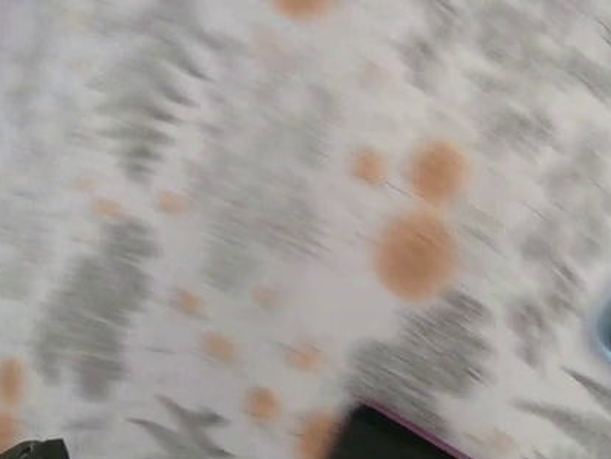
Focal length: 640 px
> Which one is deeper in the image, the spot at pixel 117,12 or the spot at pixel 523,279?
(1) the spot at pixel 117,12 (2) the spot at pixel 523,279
(1) the spot at pixel 117,12
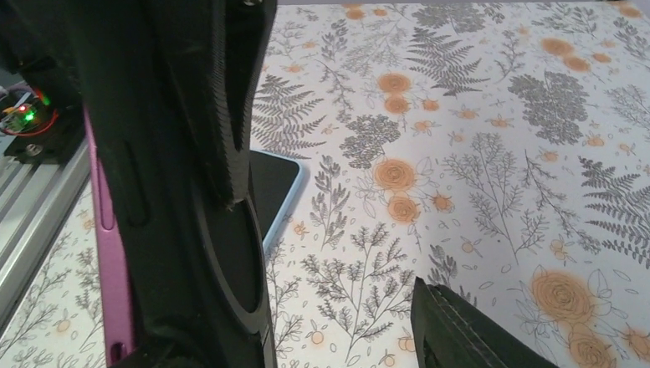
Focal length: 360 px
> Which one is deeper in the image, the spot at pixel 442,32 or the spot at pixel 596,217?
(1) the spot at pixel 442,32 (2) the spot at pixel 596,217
(1) the spot at pixel 442,32
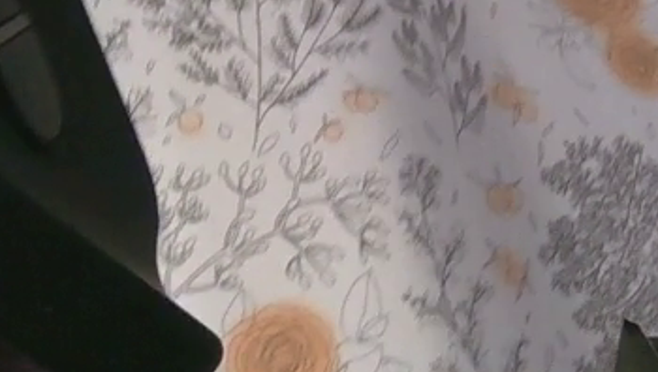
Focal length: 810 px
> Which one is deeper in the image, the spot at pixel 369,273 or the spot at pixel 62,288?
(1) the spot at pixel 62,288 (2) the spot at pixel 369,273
(2) the spot at pixel 369,273
